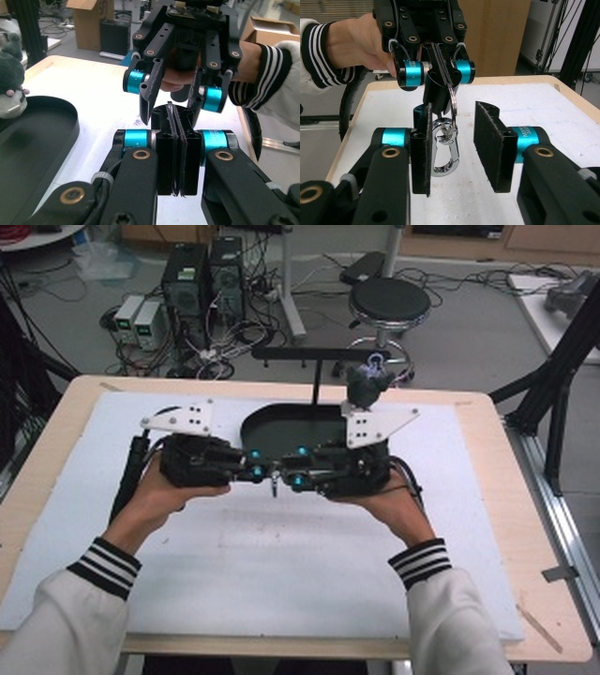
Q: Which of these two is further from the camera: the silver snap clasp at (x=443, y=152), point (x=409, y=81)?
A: The silver snap clasp at (x=443, y=152).
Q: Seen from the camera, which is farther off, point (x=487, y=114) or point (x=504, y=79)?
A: Point (x=504, y=79).
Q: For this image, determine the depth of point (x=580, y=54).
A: ~1236mm.
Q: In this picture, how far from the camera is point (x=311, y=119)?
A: ~1568mm.
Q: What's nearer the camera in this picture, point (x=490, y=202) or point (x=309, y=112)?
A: Point (x=490, y=202).
